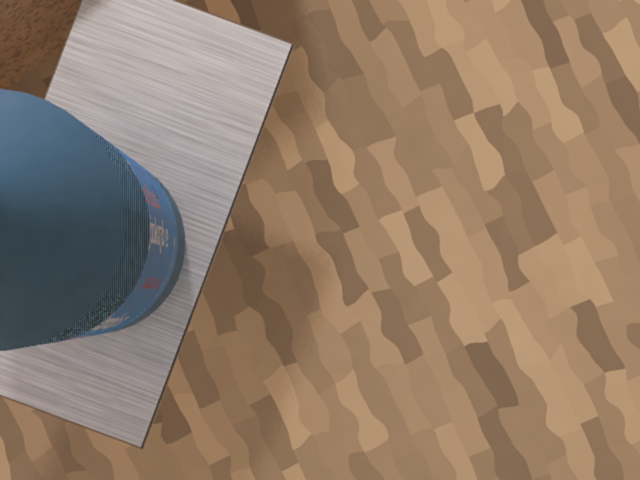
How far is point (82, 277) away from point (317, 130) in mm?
425

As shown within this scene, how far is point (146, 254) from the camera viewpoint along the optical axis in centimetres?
57.8

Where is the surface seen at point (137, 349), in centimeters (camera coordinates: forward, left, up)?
(73.3, 8.9, -5.3)

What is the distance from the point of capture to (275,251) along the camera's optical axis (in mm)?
898

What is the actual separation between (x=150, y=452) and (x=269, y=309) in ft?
0.362

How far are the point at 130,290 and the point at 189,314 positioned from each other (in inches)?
6.33

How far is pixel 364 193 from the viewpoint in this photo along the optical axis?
899 mm

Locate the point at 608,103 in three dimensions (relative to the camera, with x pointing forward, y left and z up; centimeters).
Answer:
(90.1, -17.3, 8.2)

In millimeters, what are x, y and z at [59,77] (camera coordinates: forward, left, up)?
(738, 128, 80)

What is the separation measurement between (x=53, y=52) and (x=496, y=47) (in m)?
0.265

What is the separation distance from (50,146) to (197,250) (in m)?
0.257

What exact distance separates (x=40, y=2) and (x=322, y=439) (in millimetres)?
303

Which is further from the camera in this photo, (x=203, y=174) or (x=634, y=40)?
(x=634, y=40)

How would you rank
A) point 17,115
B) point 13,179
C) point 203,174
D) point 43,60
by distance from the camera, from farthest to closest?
point 43,60
point 203,174
point 17,115
point 13,179

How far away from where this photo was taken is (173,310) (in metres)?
0.734

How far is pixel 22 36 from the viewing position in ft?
2.700

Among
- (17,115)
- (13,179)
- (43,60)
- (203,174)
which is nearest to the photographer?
(13,179)

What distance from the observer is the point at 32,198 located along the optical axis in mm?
461

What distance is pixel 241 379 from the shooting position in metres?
0.895

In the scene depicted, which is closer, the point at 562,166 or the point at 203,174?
the point at 203,174

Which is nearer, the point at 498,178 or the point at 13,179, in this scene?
the point at 13,179

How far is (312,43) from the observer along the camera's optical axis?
902 mm

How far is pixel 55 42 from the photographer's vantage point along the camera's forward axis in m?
0.879
